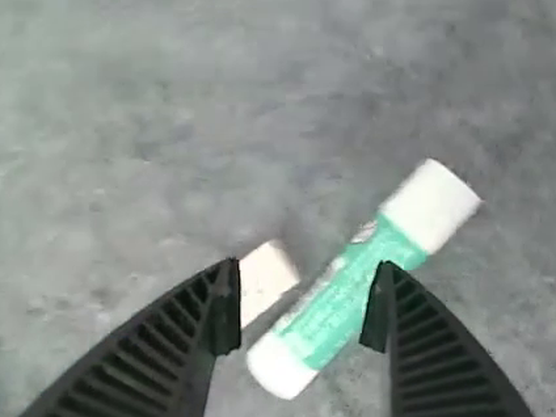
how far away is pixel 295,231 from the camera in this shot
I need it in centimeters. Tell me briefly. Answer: Seen from the camera, pixel 295,231 lies at a depth of 19.9cm.
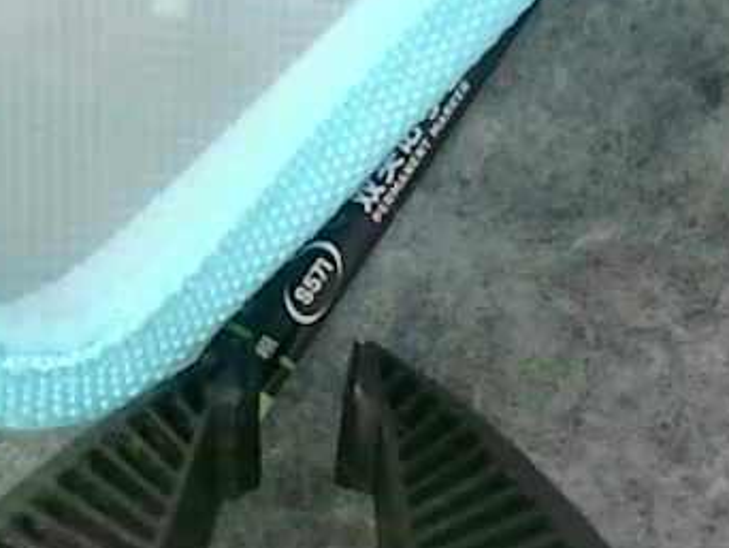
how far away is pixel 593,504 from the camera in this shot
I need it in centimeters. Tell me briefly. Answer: Seen from the camera, pixel 593,504 lies at a depth of 14.6cm.
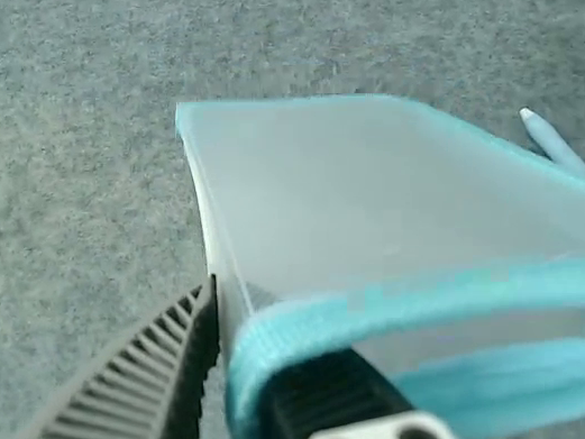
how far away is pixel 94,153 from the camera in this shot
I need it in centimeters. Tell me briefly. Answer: Seen from the camera, pixel 94,153 lies at a depth of 26.8cm.
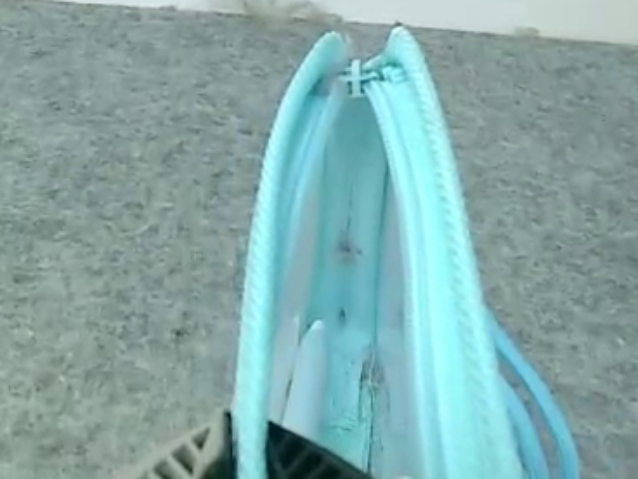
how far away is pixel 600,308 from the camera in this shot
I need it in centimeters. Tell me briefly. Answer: Seen from the camera, pixel 600,308 lies at a depth of 40.5cm.
